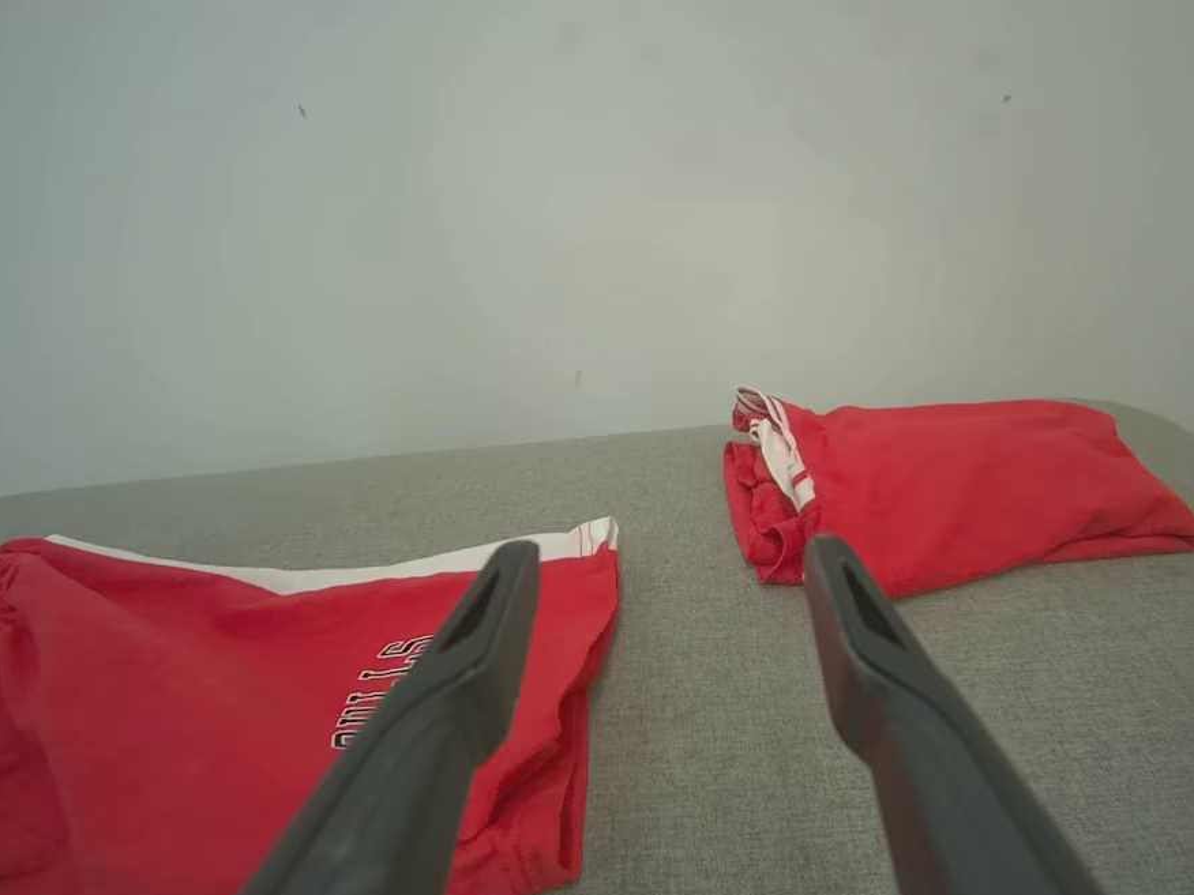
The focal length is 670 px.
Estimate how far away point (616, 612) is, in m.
0.290
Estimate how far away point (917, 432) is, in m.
0.354
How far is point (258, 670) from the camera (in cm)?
25.5
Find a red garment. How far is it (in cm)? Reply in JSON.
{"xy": [964, 492], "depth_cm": 30.5}
